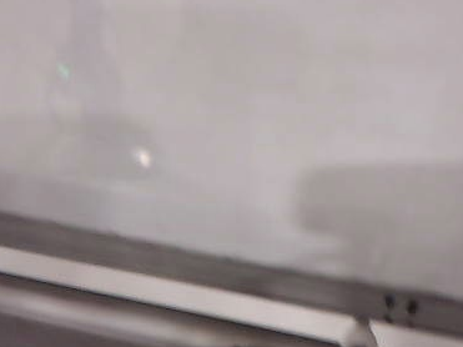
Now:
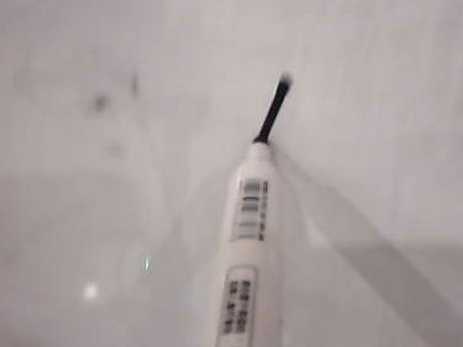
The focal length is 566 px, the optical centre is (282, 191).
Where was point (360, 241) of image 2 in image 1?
out of view
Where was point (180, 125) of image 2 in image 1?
out of view
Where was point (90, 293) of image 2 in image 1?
out of view
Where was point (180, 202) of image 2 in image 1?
out of view
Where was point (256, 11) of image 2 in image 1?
out of view
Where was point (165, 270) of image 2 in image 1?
out of view
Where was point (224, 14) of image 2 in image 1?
out of view
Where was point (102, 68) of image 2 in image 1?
out of view
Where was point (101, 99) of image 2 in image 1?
out of view
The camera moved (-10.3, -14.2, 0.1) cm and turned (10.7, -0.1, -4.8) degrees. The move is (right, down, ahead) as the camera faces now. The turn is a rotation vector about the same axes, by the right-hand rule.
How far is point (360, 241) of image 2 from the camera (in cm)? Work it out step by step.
In image 1: out of view, so can't triangulate
Estimated depth: about 18.0 cm
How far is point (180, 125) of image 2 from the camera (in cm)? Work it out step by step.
In image 1: out of view, so can't triangulate
Estimated depth: about 18.5 cm
